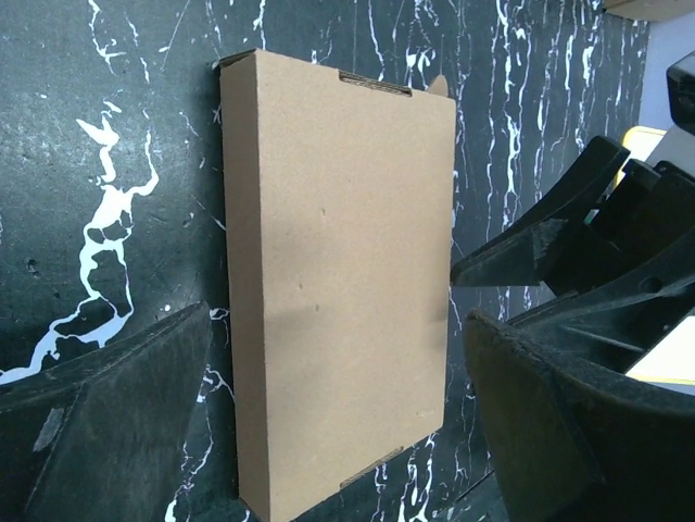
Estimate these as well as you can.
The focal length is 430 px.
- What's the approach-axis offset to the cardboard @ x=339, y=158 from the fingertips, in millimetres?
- around 73 mm
